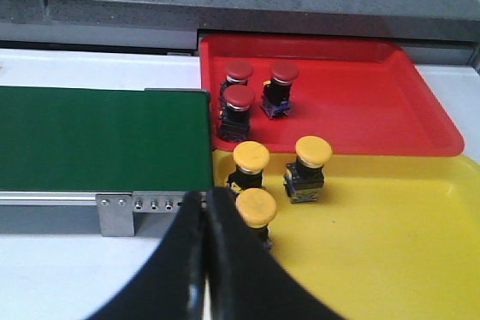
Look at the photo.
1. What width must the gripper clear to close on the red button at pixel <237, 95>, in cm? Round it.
4 centimeters.
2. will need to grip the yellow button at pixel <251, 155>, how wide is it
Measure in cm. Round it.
4 centimeters.
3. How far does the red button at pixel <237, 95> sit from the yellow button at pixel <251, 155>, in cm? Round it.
9 centimeters.
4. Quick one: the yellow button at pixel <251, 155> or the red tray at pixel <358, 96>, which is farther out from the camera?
The red tray.
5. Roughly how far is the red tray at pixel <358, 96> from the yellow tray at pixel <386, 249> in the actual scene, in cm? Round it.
25 centimeters.
